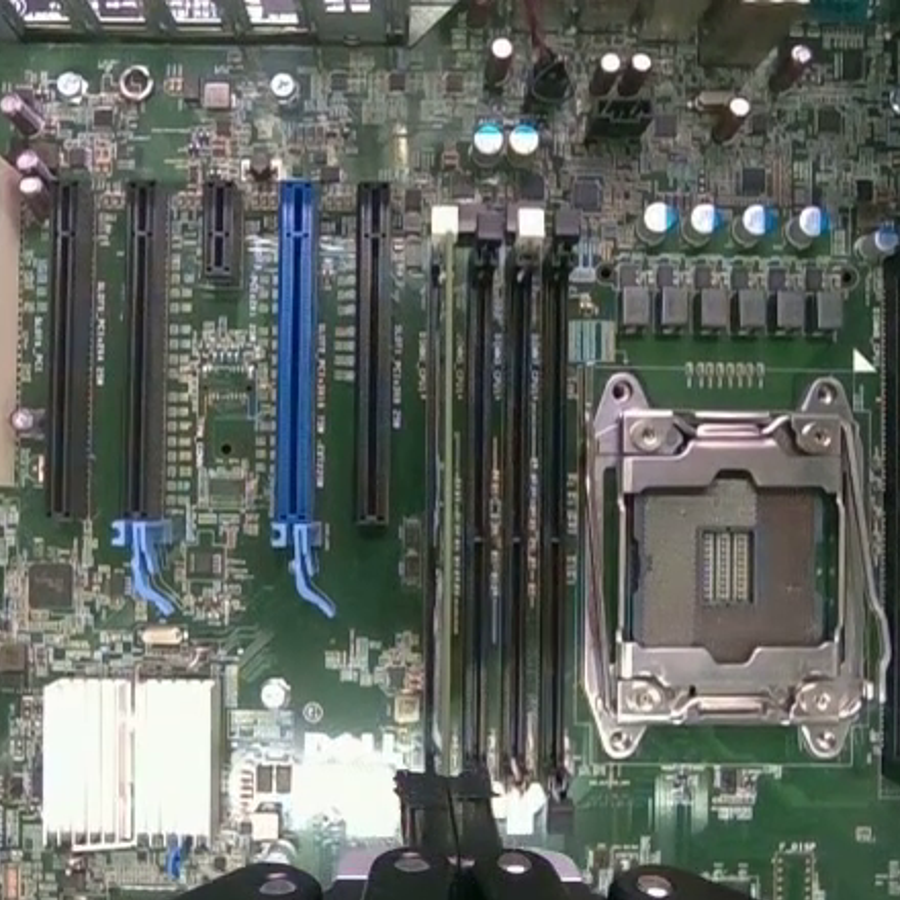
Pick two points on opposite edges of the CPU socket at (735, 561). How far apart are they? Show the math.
Actual size ≈ 8.3 cm
Endpoints: (735, 412), (735, 723)
Size in pixels = 723 - 412 = 311 px
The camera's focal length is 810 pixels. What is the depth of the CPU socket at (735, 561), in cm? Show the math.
Depth = focal length × actual size / size in pixels = 810 × 8.3 / 311 = 21.6 cm
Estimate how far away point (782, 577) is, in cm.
21.6
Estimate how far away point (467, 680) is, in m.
0.22
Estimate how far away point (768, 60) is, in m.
0.22
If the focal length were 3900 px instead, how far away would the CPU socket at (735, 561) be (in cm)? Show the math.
Depth = focal length × actual size / size in pixels = 3900 × 8.3 / 311 = 104.1 cm
